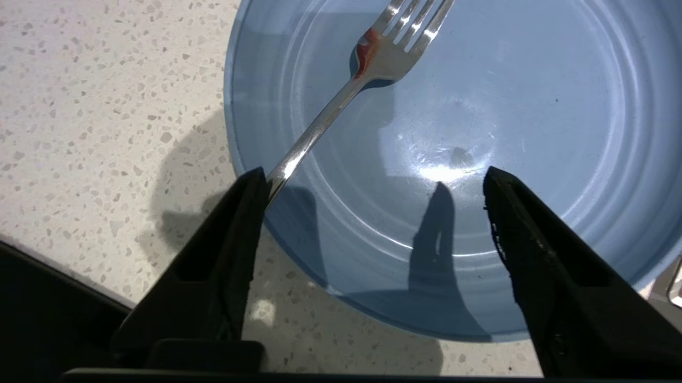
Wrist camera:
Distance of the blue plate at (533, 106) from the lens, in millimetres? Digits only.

156

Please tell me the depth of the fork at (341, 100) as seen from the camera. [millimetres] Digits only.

151

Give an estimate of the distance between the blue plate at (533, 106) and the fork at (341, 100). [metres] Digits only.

0.09

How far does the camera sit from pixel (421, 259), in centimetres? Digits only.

15

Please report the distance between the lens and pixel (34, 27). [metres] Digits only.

0.16

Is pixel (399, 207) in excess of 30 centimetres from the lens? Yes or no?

No.

